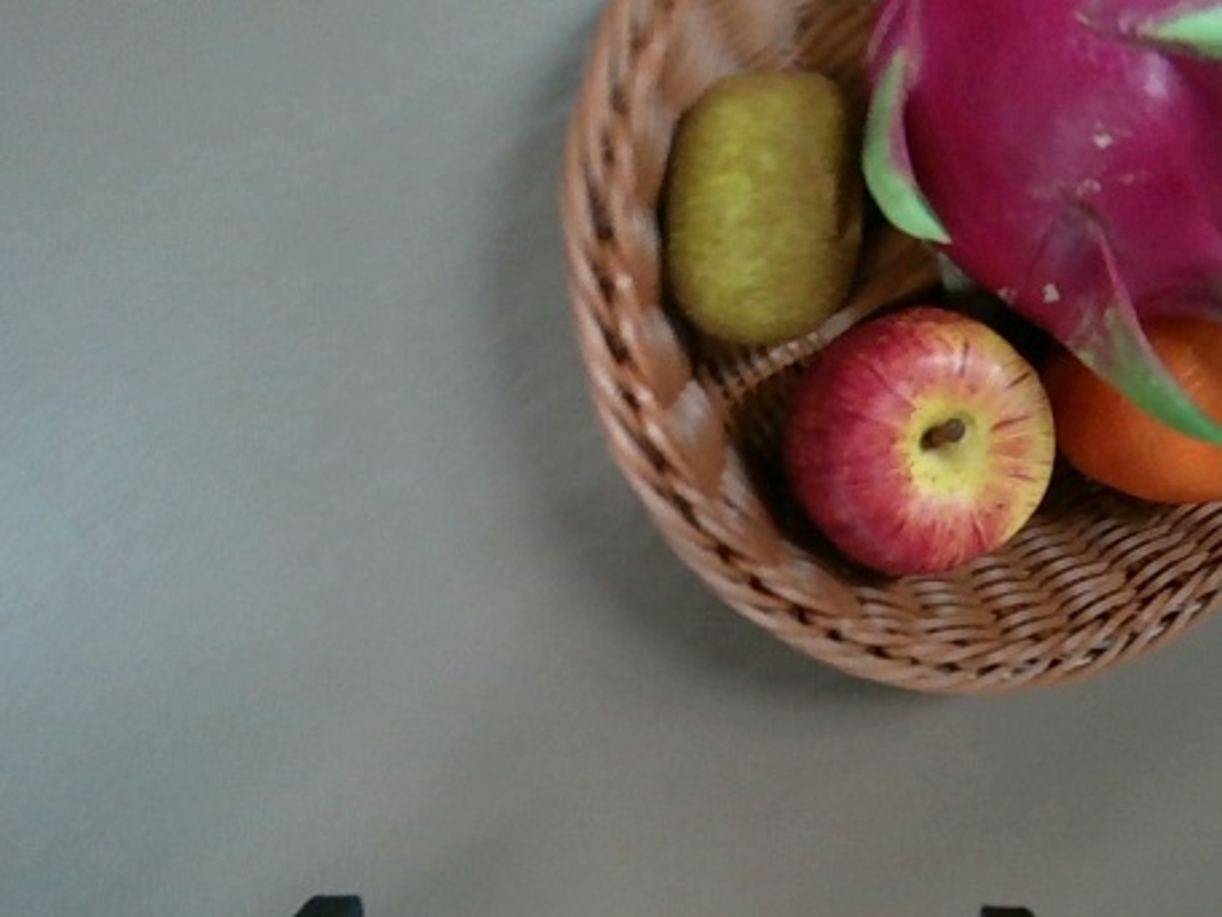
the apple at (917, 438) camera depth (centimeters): 26.9
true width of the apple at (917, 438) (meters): 0.068
